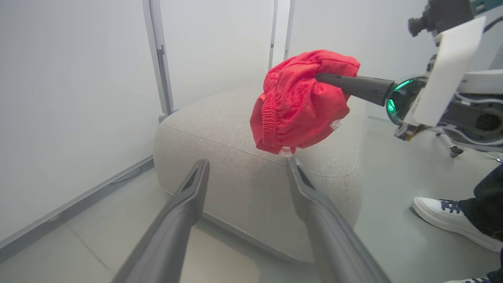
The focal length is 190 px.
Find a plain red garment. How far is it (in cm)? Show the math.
Position in the image: (301, 103)
Edge pixels: (290, 149), (317, 50)
Span in pixels = √((317 − 290)² + (149 − 50)²) = 103 px
Real span ≈ 11.7 cm
Depth = focal length × real span / span in pixels = 190 × 11.7 / 103 = 21.6 cm
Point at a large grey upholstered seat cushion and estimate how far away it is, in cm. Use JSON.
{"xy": [205, 132], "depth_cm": 45.1}
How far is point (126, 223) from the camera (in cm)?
59.1
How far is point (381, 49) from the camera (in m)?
1.039
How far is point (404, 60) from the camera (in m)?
1.009
